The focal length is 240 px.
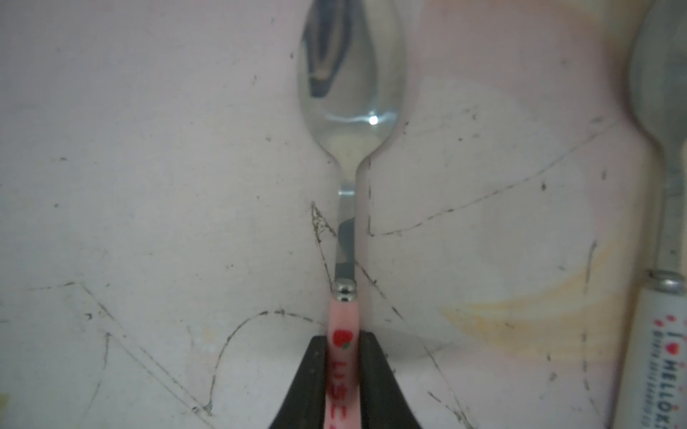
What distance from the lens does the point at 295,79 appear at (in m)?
0.089

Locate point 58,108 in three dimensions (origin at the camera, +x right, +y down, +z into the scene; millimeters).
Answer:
(-115, -39, 98)

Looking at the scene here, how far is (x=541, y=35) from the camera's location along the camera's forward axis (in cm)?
8.1

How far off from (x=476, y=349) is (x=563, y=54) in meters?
0.104

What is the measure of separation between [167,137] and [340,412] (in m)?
0.118

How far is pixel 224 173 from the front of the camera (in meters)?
0.095

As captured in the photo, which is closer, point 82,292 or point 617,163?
point 617,163

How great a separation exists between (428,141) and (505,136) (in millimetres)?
26

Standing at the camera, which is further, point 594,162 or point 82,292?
point 82,292

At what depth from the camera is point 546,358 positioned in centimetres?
9.3

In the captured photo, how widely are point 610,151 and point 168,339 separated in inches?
7.29

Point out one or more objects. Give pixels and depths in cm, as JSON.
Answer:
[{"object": "pink-handled spoon", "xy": [349, 111], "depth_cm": 8.7}]

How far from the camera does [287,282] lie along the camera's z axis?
0.098 m

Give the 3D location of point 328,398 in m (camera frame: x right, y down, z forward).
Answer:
(-0.004, 0.065, 0.088)

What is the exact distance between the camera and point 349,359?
0.088 meters

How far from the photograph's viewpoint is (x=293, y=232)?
0.095 meters

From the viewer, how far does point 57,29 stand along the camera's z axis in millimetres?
94
